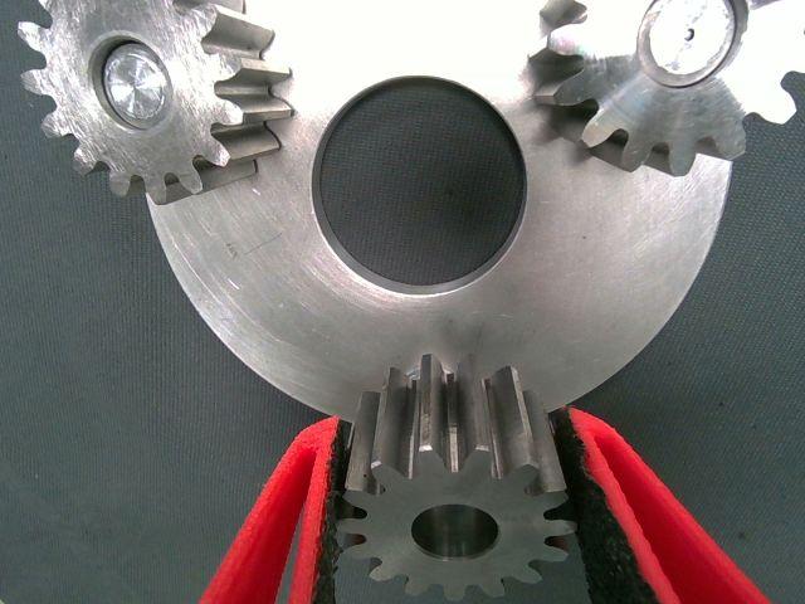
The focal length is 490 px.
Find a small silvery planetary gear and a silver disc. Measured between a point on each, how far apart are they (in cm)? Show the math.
Small silvery planetary gear: pixel (157, 84), depth ≈ 8.2 cm
Silver disc: pixel (601, 258), depth ≈ 11.3 cm
Offset in the image plane ≈ 9.2 cm
Depth offset = 11.3 - 8.2 = 3.1 cm
Total distance = √(offset in the image plane² + depth offset²) = √(9.2² + 3.1²) = 9.7 cm
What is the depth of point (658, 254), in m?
0.111
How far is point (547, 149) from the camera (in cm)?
10.4
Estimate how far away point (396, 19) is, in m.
0.096
